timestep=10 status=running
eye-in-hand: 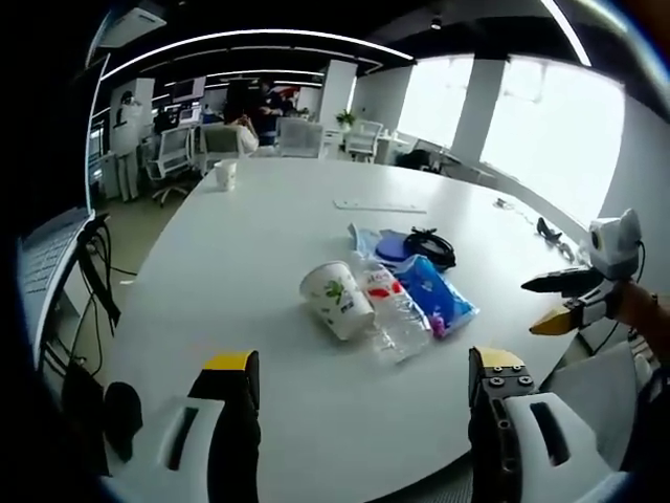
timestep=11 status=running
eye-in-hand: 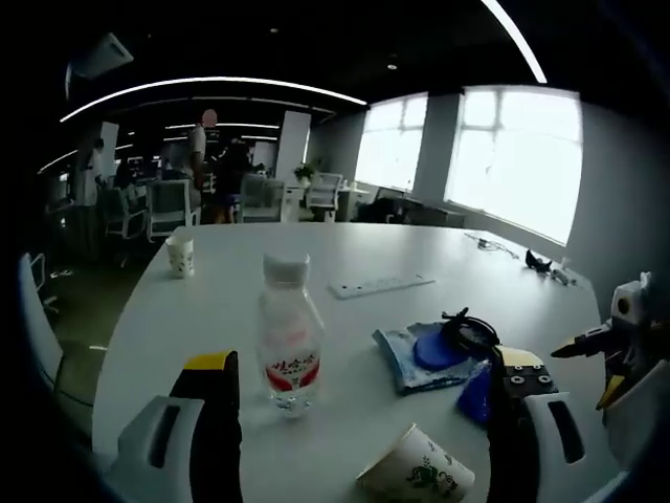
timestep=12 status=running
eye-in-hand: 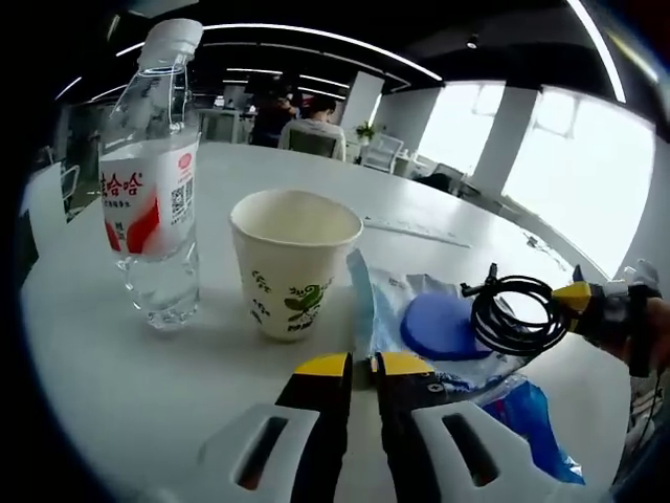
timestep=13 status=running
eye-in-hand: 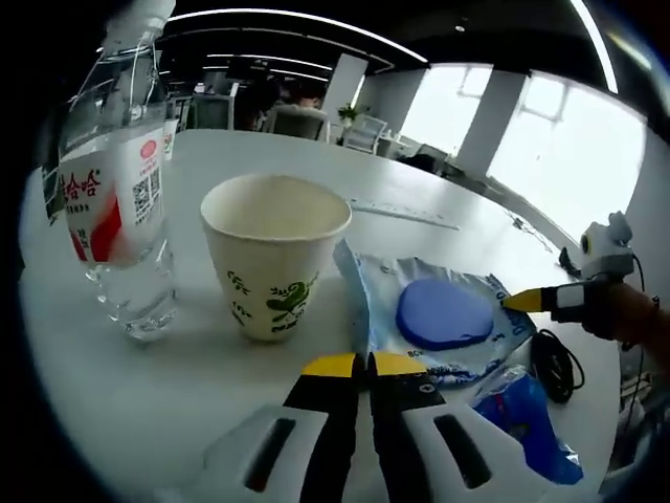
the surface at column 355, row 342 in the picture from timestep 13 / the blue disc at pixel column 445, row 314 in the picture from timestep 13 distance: 8.2cm
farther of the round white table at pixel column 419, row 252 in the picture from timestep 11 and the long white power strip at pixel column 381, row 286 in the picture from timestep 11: The round white table
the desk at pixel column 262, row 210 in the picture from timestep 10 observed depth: 49.5cm
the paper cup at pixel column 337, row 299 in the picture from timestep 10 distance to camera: 24.9cm
